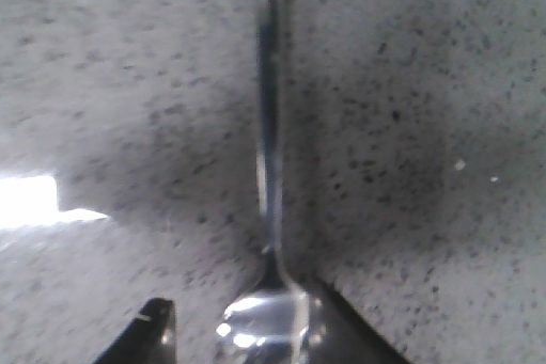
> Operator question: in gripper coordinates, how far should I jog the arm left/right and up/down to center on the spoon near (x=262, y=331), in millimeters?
5 mm to the right, then 35 mm down
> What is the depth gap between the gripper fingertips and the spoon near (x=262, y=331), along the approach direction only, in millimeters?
50 mm
